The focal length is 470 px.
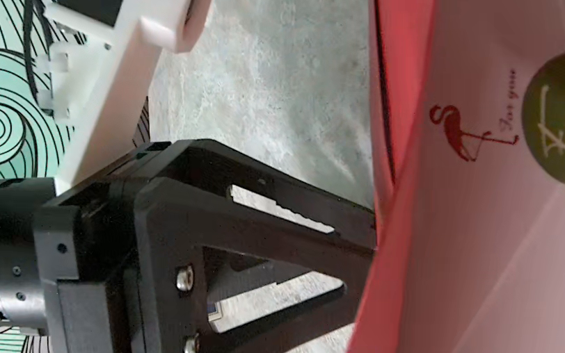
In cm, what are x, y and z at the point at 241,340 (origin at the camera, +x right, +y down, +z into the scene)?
(-1.5, 5.1, 16.0)

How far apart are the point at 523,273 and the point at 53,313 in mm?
140

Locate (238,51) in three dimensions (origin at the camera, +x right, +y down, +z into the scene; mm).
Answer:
(-28, -71, 280)

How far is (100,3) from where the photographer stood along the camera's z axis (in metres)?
0.155

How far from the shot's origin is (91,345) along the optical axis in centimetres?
14.5

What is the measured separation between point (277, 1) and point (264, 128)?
0.067m

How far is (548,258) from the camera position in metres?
0.137

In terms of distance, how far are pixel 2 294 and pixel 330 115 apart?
5.90 inches

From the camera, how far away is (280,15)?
23.0 cm

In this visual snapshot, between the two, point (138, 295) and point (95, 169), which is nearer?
point (138, 295)

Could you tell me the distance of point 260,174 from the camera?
7.98 inches

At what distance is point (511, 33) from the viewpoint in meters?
0.133

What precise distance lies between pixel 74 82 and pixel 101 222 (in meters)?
0.053

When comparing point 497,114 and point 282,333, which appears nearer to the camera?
point 497,114

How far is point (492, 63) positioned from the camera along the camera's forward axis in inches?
5.47

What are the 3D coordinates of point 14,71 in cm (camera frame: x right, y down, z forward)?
(-30.5, -11.2, 48.7)

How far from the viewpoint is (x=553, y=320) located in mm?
139

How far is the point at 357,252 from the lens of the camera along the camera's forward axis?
17.0cm

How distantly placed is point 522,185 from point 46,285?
5.55 inches

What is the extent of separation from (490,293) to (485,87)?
0.191ft

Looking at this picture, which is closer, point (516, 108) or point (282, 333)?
point (516, 108)
